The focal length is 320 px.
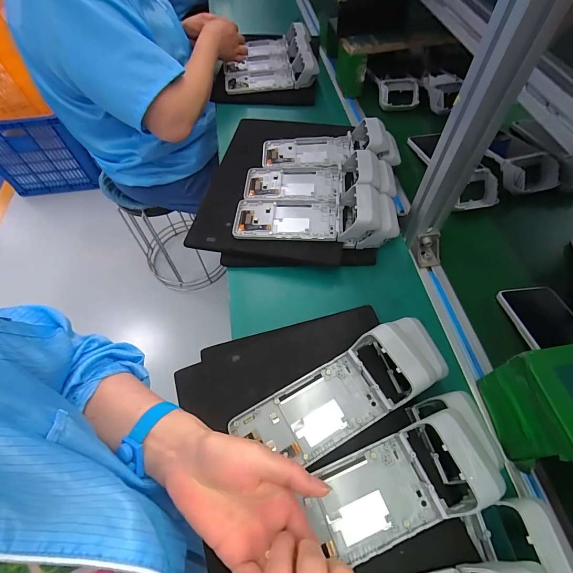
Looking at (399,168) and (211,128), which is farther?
(211,128)

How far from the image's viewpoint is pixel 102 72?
525 mm

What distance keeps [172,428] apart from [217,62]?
75.1 centimetres

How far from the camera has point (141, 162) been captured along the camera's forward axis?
73.3 cm

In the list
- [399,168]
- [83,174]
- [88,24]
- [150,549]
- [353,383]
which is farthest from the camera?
[83,174]

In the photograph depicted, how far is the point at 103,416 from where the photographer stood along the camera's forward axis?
1.033ft

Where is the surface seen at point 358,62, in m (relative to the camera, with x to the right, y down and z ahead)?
(0.140, -0.437, 0.616)

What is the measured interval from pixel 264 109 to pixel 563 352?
688 mm

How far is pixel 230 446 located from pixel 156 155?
687 mm

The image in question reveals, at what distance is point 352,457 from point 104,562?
0.737 ft

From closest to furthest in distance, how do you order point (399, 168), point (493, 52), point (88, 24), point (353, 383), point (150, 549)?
point (150, 549), point (493, 52), point (353, 383), point (88, 24), point (399, 168)

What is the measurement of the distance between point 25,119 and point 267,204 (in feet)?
3.870

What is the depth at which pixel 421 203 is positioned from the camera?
1.420ft

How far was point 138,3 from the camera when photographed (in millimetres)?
540

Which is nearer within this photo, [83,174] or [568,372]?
[568,372]

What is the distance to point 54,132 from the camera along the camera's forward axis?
1199 millimetres

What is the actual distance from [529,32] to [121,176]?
0.785 metres

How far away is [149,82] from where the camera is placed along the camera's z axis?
0.533 metres

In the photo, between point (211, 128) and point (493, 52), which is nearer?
point (493, 52)

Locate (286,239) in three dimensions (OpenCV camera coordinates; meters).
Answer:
(0.000, -0.072, 0.484)

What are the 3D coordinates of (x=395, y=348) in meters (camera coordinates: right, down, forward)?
(0.118, 0.067, 0.341)

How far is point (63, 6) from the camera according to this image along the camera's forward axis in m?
0.474

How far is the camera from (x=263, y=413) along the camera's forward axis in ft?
1.180
